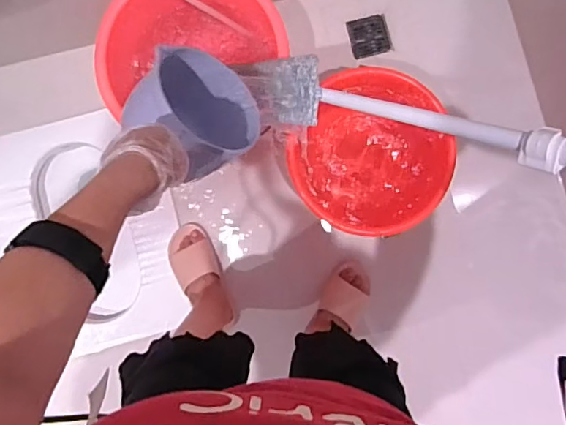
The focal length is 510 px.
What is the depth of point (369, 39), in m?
1.296
